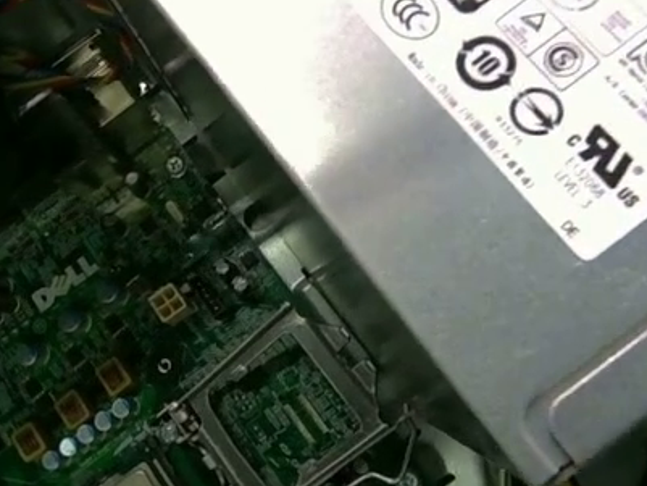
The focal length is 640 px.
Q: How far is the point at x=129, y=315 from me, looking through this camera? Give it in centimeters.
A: 21.6 centimeters
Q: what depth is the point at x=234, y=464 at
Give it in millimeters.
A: 202 millimeters
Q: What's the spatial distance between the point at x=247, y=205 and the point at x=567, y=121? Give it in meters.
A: 0.161 meters
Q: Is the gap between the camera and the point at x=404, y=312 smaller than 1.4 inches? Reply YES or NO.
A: NO
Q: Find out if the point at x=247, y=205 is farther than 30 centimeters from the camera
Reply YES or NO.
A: NO
